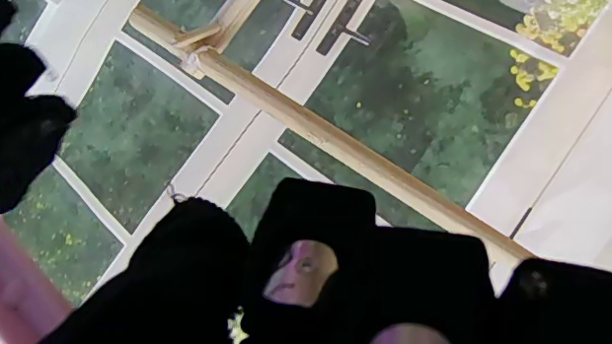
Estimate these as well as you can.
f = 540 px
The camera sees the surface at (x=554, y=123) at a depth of 46.2 cm.
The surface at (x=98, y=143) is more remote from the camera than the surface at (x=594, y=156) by 24.3 cm.
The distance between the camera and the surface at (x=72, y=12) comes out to 76.4 cm.
